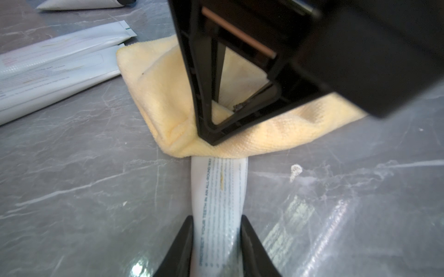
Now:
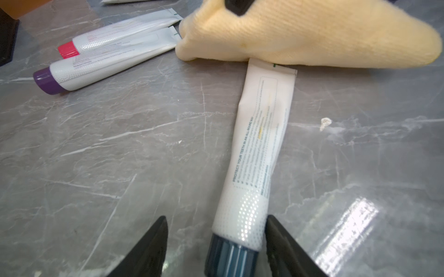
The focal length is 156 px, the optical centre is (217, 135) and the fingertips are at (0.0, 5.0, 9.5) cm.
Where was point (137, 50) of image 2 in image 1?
[74, 77]
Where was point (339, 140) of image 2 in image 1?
[311, 195]
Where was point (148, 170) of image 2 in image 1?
[80, 249]
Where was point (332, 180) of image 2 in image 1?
[305, 250]
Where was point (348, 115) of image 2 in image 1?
[320, 161]
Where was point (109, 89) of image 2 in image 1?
[36, 128]
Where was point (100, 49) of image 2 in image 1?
[21, 77]
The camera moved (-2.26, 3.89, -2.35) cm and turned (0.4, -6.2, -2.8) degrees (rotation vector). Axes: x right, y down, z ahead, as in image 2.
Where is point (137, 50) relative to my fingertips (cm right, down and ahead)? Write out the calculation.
In image 1: (74, 77)
Lens distortion: small
Corrected for the turn = (74, 77) rotated by (-0.4, 6.2, 2.8) degrees = (105, 77)
Parallax in x = 105 - 137 = -32 px
Pixels from centre = 105 - 217 = -112 px
Depth = (focal length × move right - pixels from centre × move ahead) / parallax = (156 × (-2.26) - (-112) × (-2.35)) / (-32) = (-352.56 - 263.2) / (-32) = -615.76 / (-32) = 19.2 cm
Right of the camera ≈ -9.8 cm
Down from the camera ≈ -9.9 cm
Offset = (right, down, depth) - fingertips = (-9.8, -9.9, 19.2) - (0.0, 5.0, 9.5) = (-9.8, -14.9, 9.7) cm
Is that point where the fingertips would close? no
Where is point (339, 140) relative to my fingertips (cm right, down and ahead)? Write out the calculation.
In image 1: (311, 195)
Lens distortion: small
Corrected for the turn = (311, 195) rotated by (-0.4, 6.2, 2.8) degrees = (333, 206)
Parallax in y = 206 - 140 = 66 px
Pixels from centre = 206 - 135 = 71 px
Depth = (focal length × move down - pixels from centre × move ahead) / parallax = (156 × 3.89 - 71 × (-2.35)) / 66 = (606.84 - (-166.85)) / 66 = 773.69 / 66 = 11.7 cm
Right of the camera = (x - centre x) × depth / focal length = (339 - 217) × 11.7 / 156 = 9.1 cm
Down from the camera = (y - centre y) × depth / focal length = (140 - 135) × 11.7 / 156 = 0.4 cm
Offset = (right, down, depth) - fingertips = (9.1, 0.4, 11.7) - (0.0, 5.0, 9.5) = (9.1, -4.6, 2.2) cm
Is that point where the fingertips would close? no
